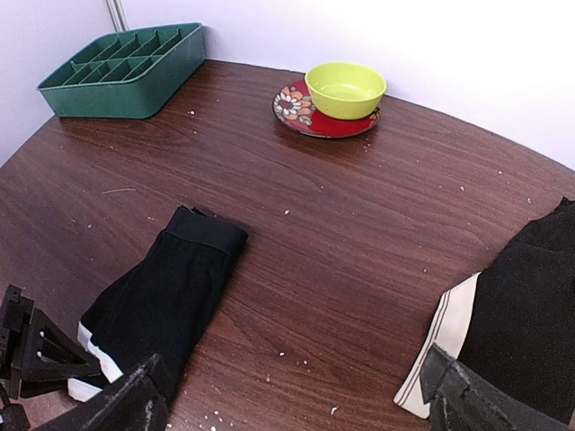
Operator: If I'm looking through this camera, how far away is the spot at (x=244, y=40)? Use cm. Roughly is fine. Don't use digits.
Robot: Fifty-one centimetres
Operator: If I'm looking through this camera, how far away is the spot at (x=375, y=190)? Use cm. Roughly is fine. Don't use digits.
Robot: Thirty-five centimetres
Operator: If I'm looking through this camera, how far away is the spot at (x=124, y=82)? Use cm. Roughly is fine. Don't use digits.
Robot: Thirty-eight centimetres
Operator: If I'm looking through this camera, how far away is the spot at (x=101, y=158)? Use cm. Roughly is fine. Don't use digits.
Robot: Forty centimetres
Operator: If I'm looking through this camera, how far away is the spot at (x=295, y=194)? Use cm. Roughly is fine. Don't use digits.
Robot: Thirty-five centimetres
